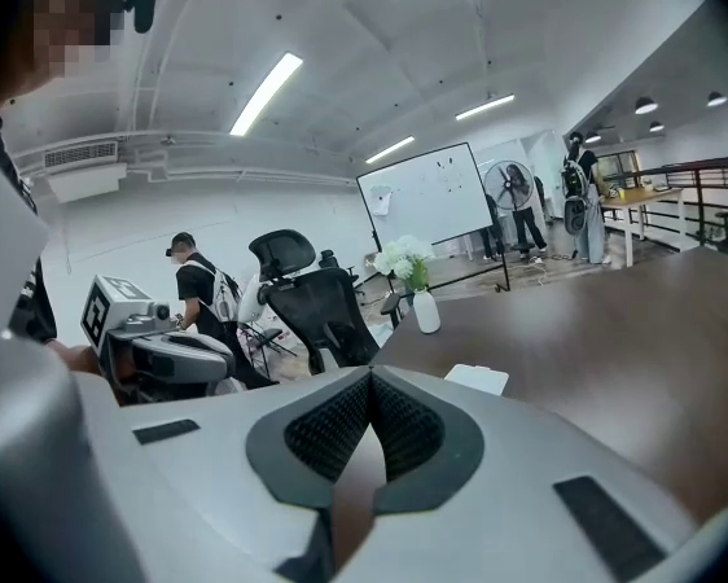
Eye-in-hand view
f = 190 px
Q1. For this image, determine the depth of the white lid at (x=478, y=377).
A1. 0.9 feet

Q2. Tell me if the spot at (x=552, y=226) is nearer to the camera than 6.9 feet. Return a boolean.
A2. False

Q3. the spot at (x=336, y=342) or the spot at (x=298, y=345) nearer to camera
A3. The spot at (x=336, y=342)

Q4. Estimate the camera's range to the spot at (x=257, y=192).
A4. 10.4 feet

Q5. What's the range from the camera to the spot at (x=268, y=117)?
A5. 8.3 feet

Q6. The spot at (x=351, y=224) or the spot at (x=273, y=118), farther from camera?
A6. The spot at (x=351, y=224)

